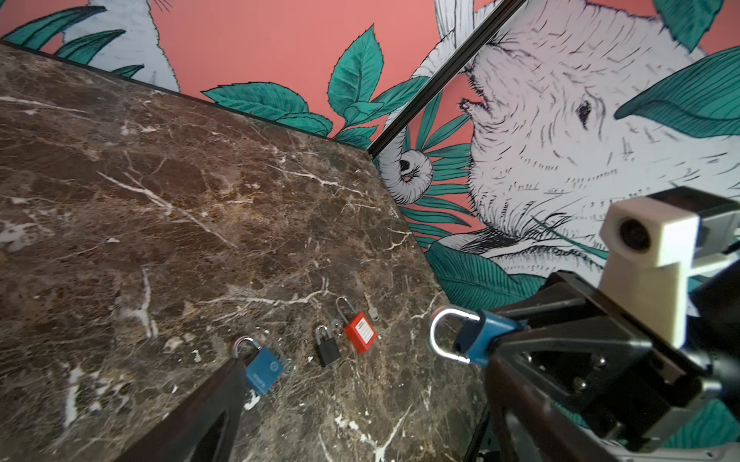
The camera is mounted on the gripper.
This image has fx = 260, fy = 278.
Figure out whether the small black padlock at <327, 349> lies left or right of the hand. left
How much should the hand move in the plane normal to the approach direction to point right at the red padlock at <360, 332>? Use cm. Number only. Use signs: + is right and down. [0.2, 24.2]
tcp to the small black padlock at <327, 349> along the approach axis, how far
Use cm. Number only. 19.4
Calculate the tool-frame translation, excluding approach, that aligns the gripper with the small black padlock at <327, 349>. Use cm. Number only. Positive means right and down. [-4.6, 22.8]
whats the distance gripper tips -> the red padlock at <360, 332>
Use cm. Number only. 33.6
